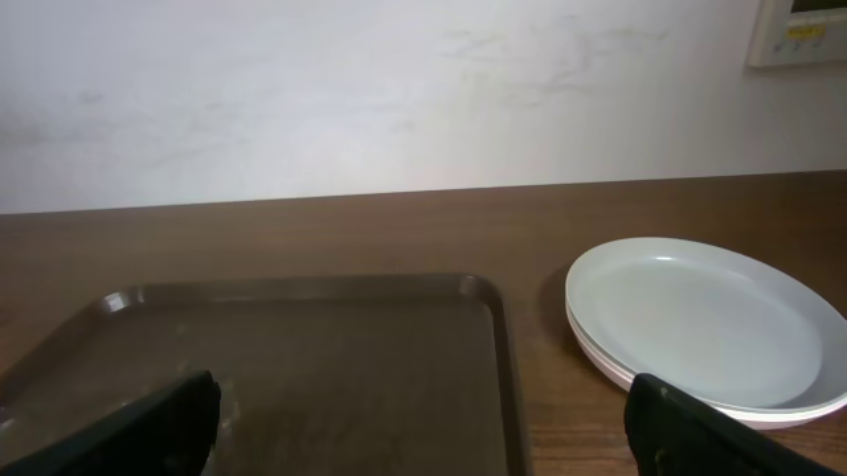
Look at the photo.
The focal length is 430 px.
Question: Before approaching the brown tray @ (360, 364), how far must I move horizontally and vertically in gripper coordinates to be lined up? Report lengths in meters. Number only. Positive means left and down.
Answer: [+0.048, +0.161]

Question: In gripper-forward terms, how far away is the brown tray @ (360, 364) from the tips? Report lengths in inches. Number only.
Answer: 7.6

